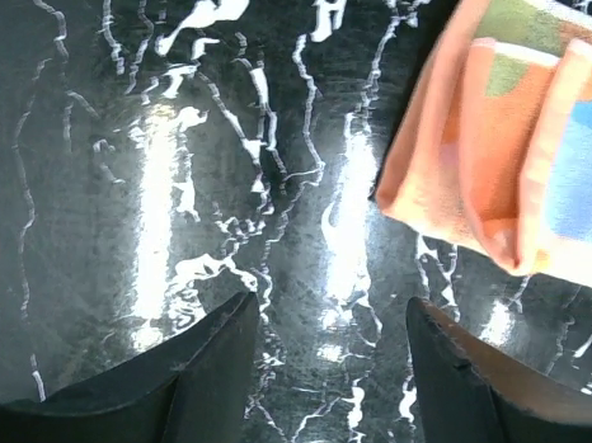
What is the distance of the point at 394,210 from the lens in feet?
0.81

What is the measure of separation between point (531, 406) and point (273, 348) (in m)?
0.23

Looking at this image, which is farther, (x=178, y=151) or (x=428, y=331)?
(x=178, y=151)

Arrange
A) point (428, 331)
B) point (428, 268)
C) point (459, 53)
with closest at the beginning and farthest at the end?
point (428, 331) < point (459, 53) < point (428, 268)

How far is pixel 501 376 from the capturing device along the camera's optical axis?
0.268ft

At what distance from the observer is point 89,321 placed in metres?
0.27

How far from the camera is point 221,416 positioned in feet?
0.35

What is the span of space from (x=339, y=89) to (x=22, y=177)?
0.16 meters

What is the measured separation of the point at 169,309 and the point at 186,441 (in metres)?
0.20

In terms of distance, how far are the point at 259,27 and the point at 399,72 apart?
7.2 cm

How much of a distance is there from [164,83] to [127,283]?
0.10 meters

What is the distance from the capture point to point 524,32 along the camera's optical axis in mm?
239

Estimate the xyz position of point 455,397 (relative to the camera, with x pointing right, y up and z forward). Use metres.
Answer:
(0.030, -0.034, 0.091)

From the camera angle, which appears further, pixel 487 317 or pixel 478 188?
pixel 487 317

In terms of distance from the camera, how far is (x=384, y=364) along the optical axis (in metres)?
0.29

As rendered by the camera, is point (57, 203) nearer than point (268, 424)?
Yes

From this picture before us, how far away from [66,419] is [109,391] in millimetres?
29

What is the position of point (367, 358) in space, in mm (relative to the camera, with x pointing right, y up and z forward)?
(43, -82, 292)

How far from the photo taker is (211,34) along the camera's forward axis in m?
0.24

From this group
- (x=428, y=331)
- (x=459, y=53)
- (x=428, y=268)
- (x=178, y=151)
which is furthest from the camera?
(x=428, y=268)

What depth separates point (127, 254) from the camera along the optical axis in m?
0.27

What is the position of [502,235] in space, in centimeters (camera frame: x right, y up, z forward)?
(10.0, -0.7, 23.1)

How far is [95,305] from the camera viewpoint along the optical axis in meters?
0.27
